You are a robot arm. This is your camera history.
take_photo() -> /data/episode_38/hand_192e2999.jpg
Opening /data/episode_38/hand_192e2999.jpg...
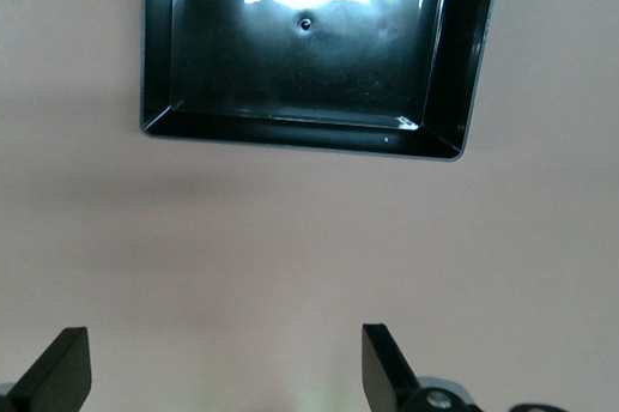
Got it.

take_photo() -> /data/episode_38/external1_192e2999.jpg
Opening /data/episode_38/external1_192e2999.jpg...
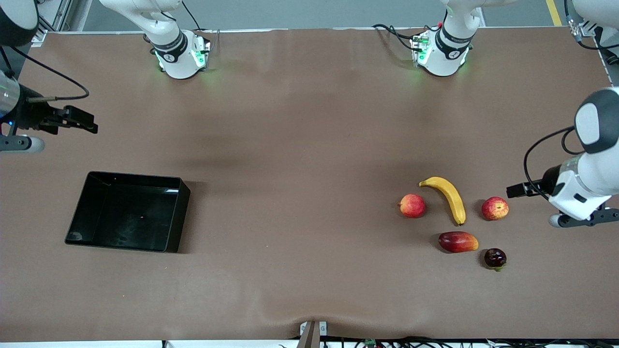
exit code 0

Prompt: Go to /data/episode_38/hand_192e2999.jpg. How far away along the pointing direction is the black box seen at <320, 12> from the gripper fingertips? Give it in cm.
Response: about 37.6 cm

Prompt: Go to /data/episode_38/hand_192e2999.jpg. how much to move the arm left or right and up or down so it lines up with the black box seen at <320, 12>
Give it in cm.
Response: right by 8.5 cm, up by 18.7 cm

